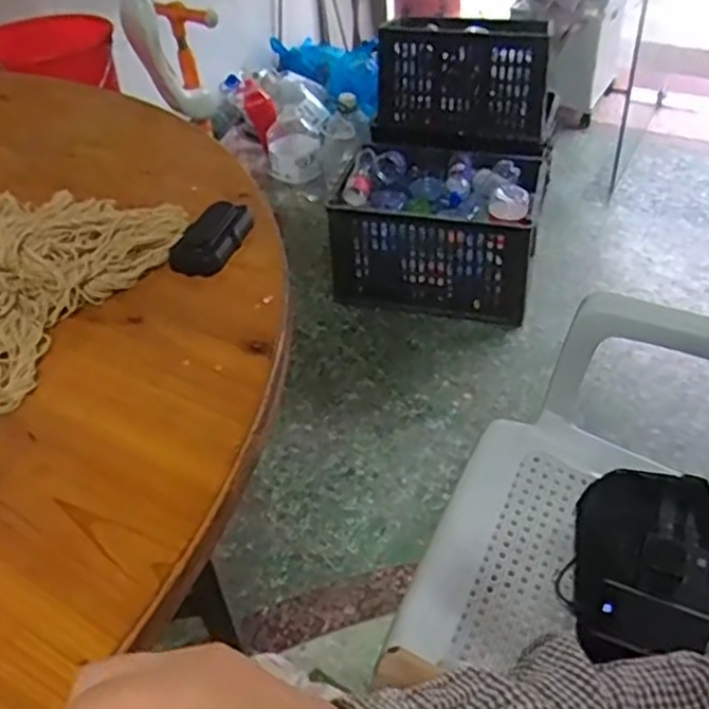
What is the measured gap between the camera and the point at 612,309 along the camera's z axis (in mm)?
876

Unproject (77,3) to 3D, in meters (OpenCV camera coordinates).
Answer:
(-0.730, -0.928, 1.960)

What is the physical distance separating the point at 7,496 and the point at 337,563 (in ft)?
2.932

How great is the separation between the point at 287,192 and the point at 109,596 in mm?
1892

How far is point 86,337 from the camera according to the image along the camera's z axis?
63.8 centimetres

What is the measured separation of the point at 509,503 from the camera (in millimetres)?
911

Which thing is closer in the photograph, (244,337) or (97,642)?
(97,642)

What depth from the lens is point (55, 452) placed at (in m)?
0.550

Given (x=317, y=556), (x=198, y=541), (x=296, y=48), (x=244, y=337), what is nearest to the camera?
(x=198, y=541)

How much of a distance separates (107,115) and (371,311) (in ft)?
3.212

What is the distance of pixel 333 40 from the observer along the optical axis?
9.030ft

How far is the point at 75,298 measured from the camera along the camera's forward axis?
2.154 feet

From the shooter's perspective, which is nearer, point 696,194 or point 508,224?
point 508,224

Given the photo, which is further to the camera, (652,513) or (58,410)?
(652,513)

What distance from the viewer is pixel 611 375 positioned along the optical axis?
5.368 ft

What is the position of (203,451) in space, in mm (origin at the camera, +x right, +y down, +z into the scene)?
(-106, 68, 536)

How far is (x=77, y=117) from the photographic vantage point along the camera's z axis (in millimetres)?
984

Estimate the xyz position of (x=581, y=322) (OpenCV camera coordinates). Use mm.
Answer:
(281, -40, 903)

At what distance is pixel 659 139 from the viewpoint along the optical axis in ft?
7.969

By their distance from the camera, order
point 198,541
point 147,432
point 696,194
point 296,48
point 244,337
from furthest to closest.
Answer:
point 296,48 > point 696,194 > point 244,337 > point 147,432 > point 198,541

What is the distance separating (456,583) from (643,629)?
7.98 inches

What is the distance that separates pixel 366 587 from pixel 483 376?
55.3 centimetres

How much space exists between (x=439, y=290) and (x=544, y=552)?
3.244ft
